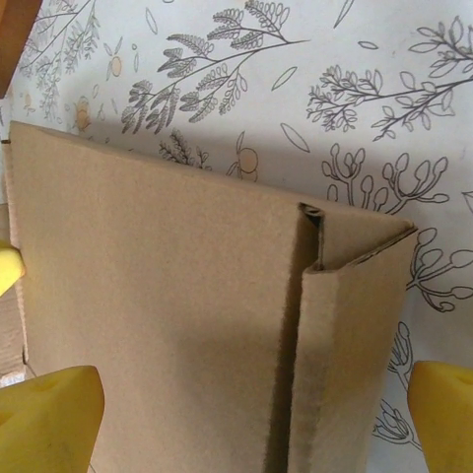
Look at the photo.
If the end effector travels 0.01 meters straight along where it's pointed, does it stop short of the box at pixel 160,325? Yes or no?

yes

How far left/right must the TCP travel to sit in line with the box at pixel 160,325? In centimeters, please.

2.8 centimeters to the left

